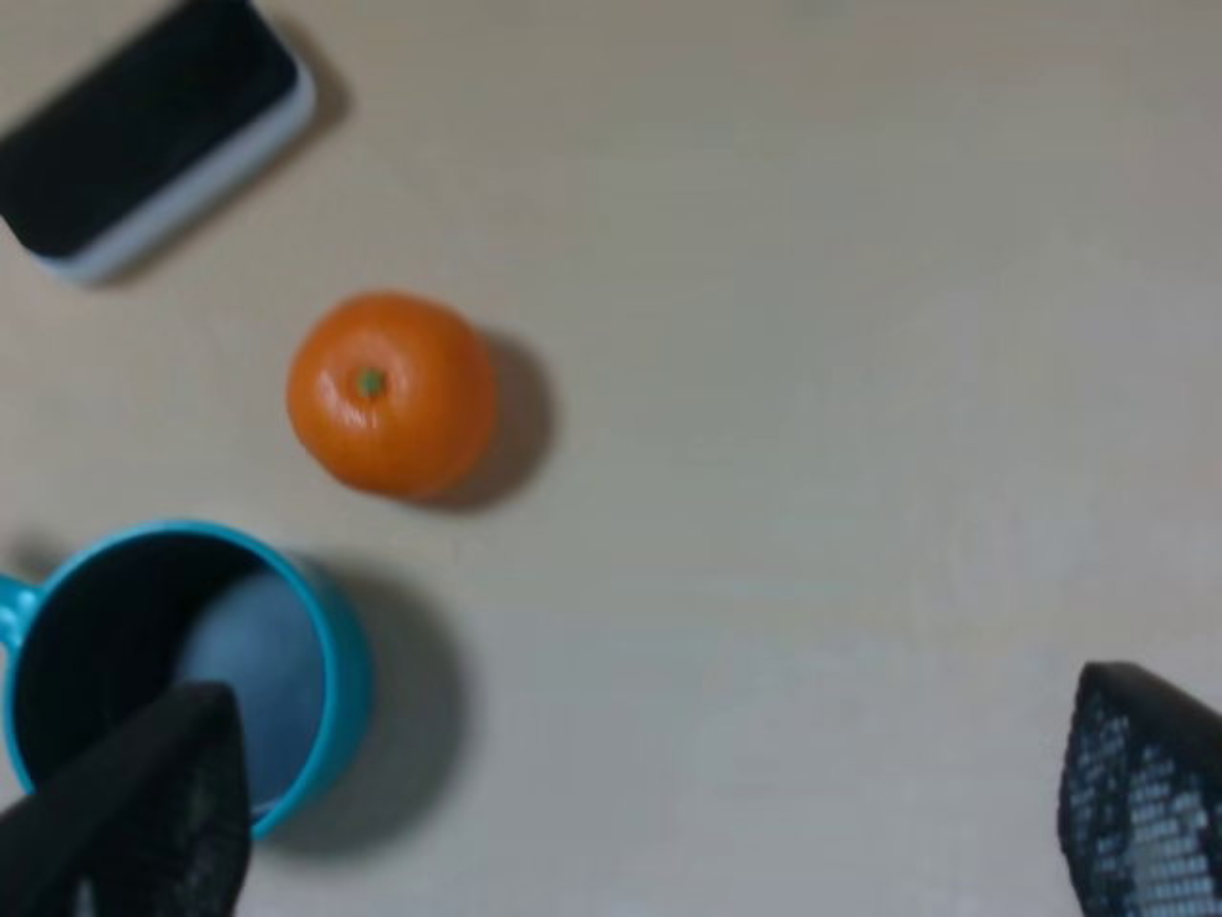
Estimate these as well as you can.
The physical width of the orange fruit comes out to 7.5 cm.
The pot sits 45.6 cm from the camera.
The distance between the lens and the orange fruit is 40.4 cm.
